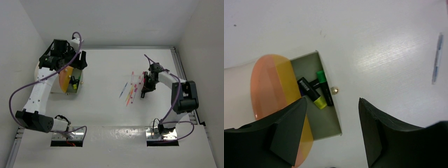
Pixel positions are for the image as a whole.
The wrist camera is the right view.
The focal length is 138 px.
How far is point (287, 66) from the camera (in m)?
0.307
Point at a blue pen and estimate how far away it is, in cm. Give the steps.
Pixel: (436, 59)
Opposite edges: (434, 83), (442, 33)
Size in the image = √((442 − 434)² + (83 − 33)²) = 51 px
Real size ≈ 14.8 cm
Distance = focal length × real size / size in the image = 138 × 14.8 / 51 = 40.0 cm
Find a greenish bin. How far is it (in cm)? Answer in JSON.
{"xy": [329, 122], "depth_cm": 38.1}
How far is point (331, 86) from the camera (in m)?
0.427
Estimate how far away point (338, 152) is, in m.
0.445
